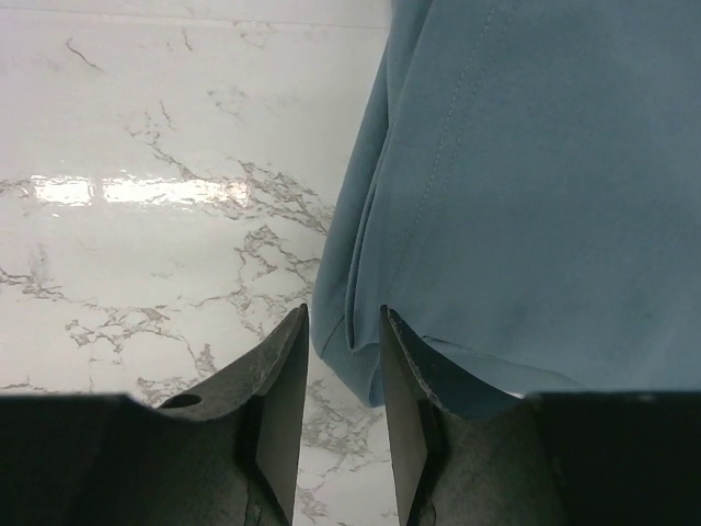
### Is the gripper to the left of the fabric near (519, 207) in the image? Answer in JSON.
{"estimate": true}

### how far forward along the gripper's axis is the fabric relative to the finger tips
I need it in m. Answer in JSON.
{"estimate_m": 0.050}

